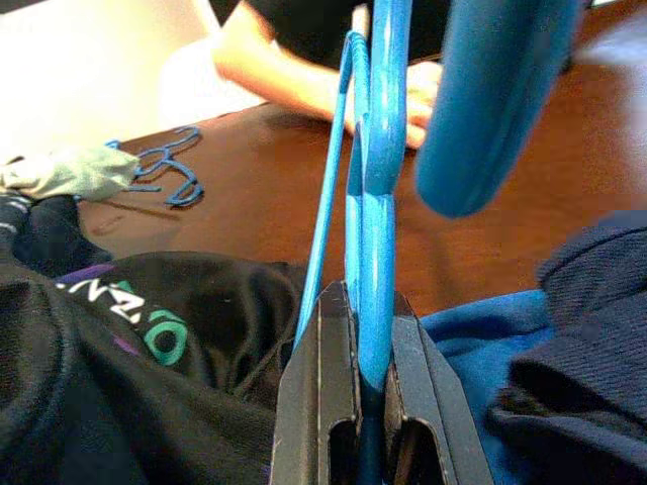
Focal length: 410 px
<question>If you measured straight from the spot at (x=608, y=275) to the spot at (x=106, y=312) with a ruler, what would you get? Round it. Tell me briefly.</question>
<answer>~23 cm</answer>
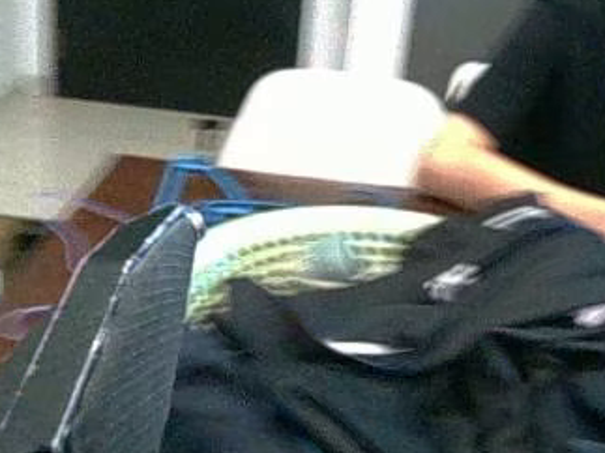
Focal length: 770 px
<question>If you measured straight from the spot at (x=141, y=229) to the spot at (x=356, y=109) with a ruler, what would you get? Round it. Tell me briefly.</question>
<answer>~98 cm</answer>
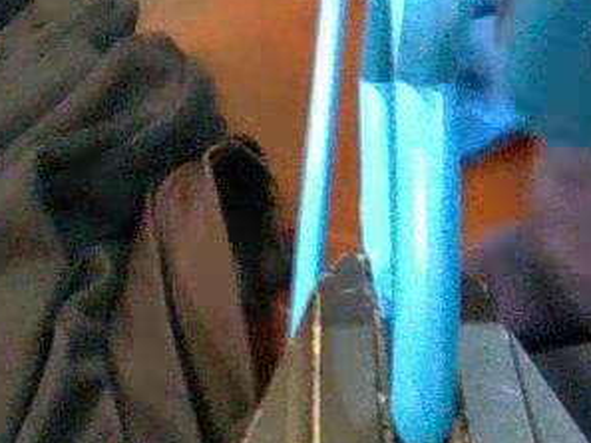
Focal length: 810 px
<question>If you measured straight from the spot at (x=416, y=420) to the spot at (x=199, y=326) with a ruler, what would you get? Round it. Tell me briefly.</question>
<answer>~15 cm</answer>
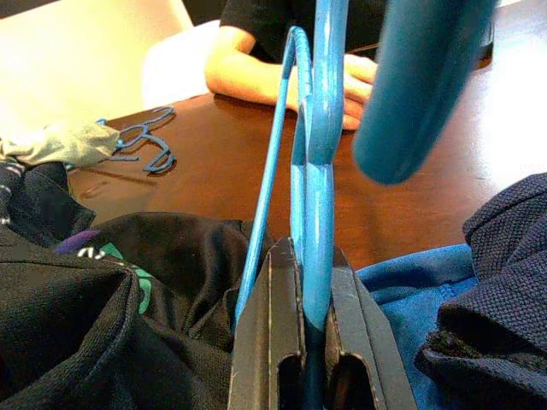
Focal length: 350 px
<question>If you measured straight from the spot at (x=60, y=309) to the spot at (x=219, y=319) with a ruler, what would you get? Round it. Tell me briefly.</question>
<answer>~10 cm</answer>
